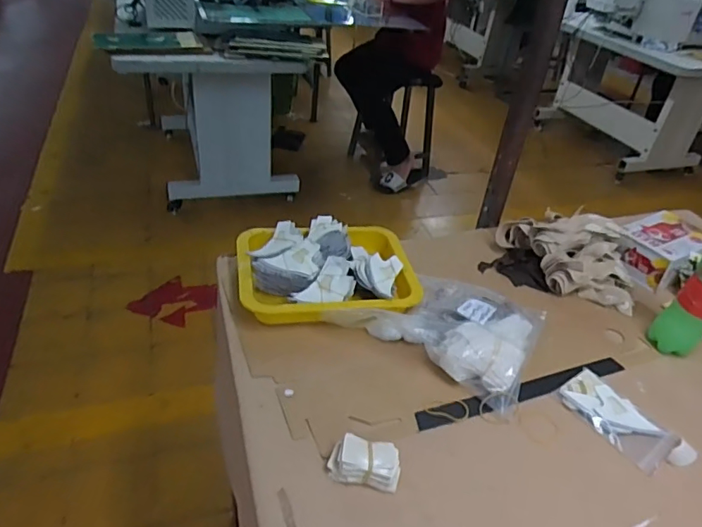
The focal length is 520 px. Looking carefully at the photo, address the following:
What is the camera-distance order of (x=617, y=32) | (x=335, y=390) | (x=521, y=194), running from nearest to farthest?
1. (x=335, y=390)
2. (x=521, y=194)
3. (x=617, y=32)

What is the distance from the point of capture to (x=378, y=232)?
2.674 feet

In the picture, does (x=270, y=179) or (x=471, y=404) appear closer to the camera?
(x=471, y=404)

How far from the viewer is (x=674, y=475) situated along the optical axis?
57.5 centimetres

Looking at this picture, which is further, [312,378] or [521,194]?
[521,194]

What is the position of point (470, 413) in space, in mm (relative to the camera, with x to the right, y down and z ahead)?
(141, 178, 613)

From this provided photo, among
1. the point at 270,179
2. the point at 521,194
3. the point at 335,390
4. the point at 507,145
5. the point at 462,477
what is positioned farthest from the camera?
the point at 521,194

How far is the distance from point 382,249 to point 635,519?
18.27 inches

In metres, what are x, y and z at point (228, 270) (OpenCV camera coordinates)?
(-0.180, 0.010, 0.761)

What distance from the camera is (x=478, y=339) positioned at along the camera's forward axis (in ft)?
2.084

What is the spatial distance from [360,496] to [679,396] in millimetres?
445

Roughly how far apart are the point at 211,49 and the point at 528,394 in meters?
1.422

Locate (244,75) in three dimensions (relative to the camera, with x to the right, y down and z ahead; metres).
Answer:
(-0.348, -0.612, 1.693)

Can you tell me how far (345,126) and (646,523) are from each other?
8.150ft

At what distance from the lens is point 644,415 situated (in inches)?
24.71

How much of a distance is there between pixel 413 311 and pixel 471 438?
187mm

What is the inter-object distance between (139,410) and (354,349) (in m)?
0.904

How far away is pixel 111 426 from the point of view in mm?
1307

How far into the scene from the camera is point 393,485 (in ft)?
1.741

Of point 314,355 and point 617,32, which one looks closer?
point 314,355

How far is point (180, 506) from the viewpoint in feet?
3.852

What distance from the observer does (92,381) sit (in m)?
1.333

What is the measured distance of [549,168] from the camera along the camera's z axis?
7.977ft
